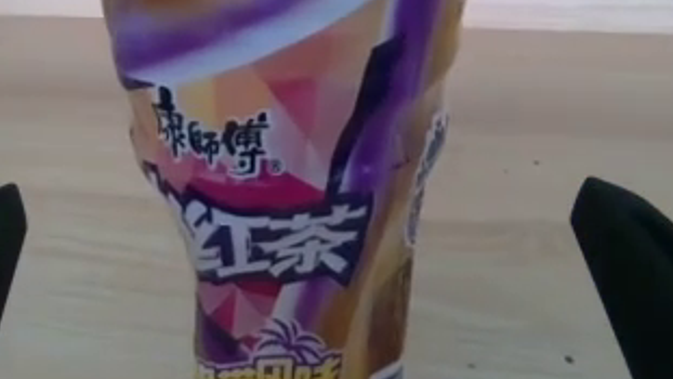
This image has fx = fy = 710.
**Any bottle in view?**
yes

